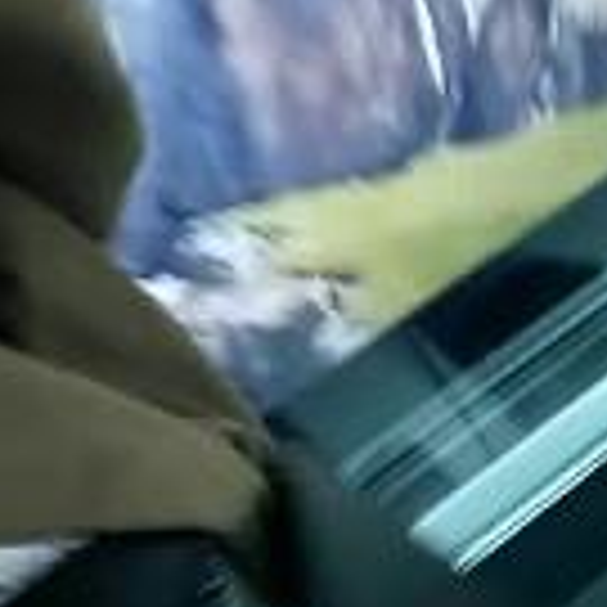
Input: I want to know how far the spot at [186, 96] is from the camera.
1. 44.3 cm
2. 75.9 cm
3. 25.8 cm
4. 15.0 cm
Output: 3
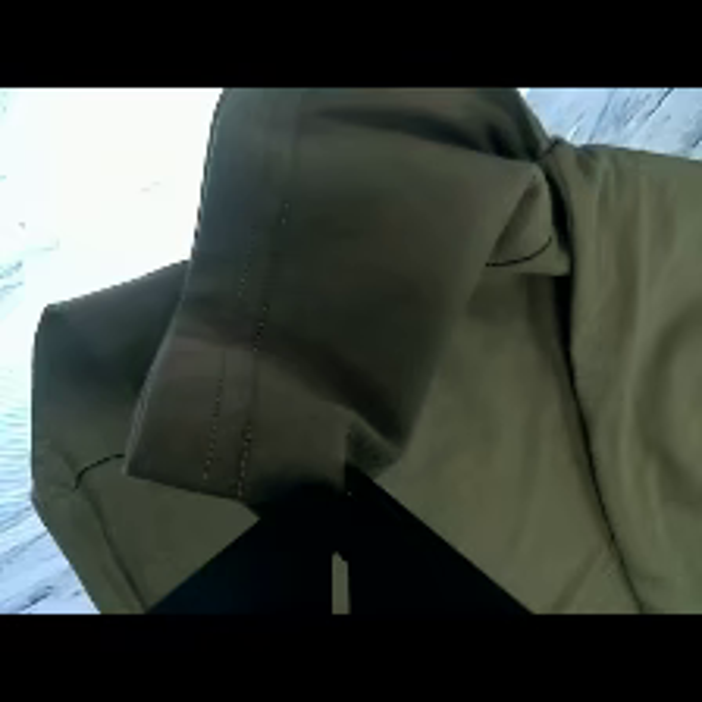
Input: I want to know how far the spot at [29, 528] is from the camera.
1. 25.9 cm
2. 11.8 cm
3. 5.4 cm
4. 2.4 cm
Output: 1
